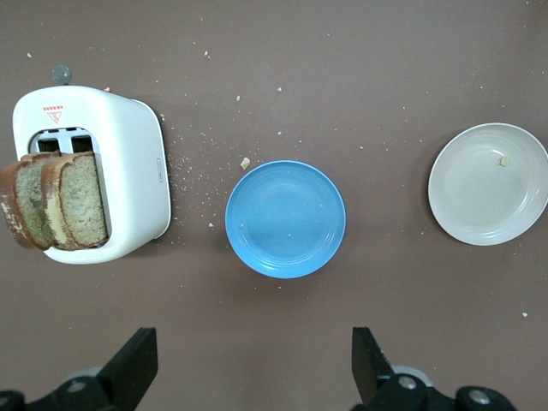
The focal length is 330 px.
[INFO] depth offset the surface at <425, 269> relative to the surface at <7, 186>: 24.1 cm
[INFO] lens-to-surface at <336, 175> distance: 55.5 cm
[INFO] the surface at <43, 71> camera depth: 53.8 cm
